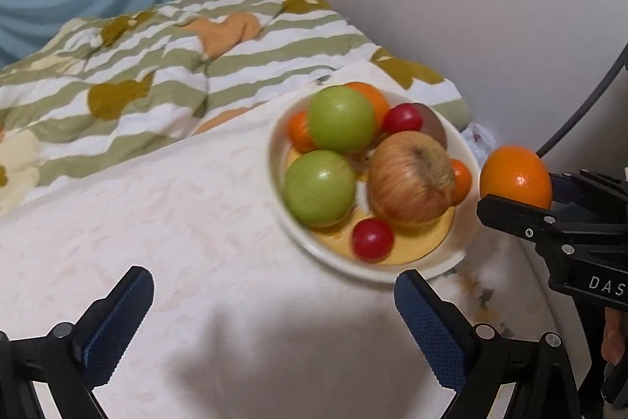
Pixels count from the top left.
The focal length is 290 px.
[request] Can I get the width of the green apple at (319, 181)? In m, please. A rough figure will do.
[reply] 0.05 m
[request] What's the length of the vector from the striped quilt at (124, 87) to the white bowl at (466, 225)? In m, please. A rough figure will do.
[reply] 0.67 m
[request] Which of the two, the striped quilt at (124, 87) or the white bowl at (466, 225), is further from the camera?
[reply] the striped quilt
